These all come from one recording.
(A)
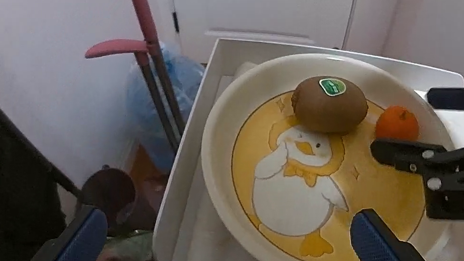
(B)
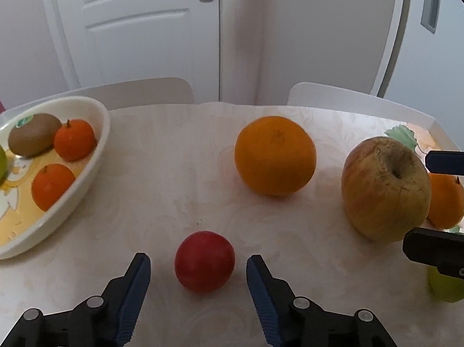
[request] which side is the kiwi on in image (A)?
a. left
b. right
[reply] b. right
